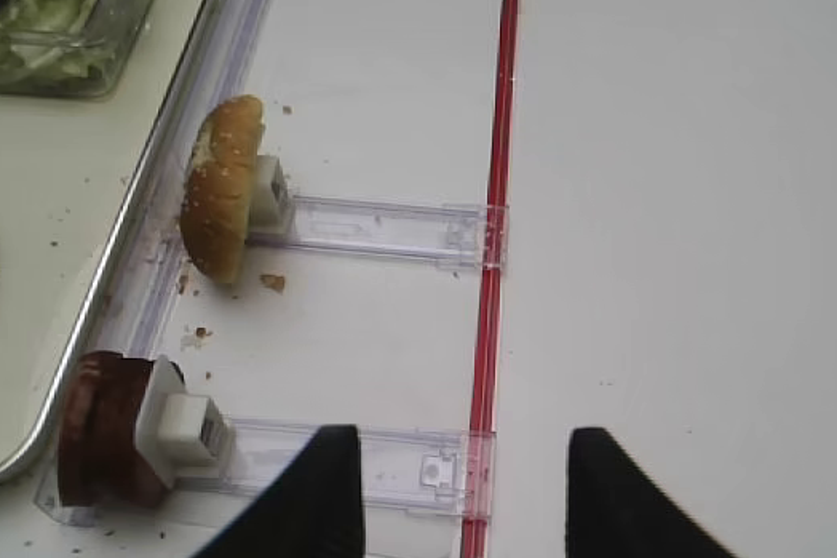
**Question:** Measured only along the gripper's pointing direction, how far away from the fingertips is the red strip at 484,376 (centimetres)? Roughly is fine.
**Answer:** ~23 centimetres

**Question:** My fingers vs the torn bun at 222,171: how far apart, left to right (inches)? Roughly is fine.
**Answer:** left by 4 inches

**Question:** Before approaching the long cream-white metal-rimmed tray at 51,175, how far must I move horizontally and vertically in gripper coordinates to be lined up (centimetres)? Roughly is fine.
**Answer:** left by 22 centimetres, then down by 3 centimetres

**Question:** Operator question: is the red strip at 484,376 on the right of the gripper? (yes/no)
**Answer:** yes

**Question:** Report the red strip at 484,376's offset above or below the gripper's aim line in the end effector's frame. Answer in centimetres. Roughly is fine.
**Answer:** down by 11 centimetres

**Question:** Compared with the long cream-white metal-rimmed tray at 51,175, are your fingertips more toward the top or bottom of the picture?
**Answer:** bottom

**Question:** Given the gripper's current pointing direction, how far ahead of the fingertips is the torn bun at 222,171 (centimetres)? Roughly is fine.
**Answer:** ~23 centimetres

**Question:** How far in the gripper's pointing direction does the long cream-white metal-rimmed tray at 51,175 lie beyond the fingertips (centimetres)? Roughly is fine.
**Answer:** ~32 centimetres

